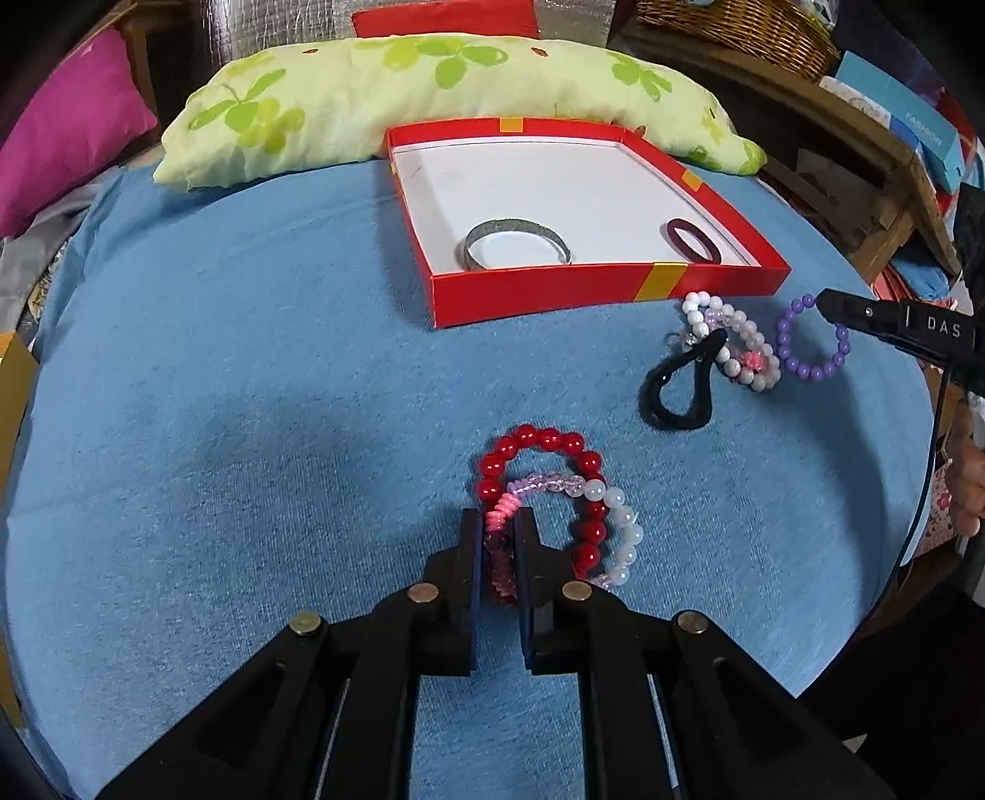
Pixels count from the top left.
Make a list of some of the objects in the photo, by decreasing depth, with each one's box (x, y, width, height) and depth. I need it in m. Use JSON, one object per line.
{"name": "red box lid", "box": [387, 118, 403, 209], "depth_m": 0.261}
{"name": "black hair tie", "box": [666, 218, 56, 47], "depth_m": 0.241}
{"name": "silver bangle", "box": [462, 218, 110, 53], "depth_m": 0.211}
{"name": "white beaded bracelet", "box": [681, 291, 101, 102], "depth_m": 0.166}
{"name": "black hair tie", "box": [641, 328, 87, 102], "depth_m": 0.159}
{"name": "red beaded bracelet", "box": [476, 424, 133, 174], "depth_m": 0.138}

